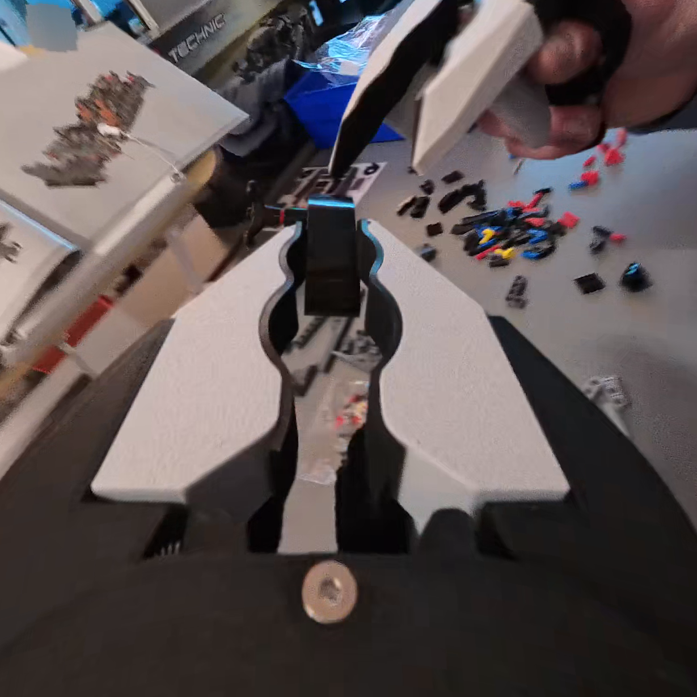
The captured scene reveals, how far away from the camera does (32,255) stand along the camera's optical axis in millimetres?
326

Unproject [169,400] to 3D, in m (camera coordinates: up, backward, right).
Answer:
(-0.007, -0.077, -0.030)

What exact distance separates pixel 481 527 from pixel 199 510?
0.038m

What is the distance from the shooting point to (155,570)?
0.180 ft

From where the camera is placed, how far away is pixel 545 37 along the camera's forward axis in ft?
0.468

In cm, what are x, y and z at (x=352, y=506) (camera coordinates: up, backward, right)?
(-10.1, -33.5, 0.1)

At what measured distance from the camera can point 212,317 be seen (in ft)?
0.305

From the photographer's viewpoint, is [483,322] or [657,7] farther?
[657,7]

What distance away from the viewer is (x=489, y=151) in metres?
0.530

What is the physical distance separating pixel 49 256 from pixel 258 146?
0.426m

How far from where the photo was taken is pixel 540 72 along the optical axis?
0.161 metres

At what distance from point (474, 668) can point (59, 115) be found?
512 mm

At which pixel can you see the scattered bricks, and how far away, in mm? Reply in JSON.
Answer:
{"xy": [505, 231], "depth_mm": 432}

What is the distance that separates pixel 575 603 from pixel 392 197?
54.6cm

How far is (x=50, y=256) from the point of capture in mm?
329

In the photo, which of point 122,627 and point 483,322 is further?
point 483,322

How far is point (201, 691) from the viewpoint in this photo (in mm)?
48
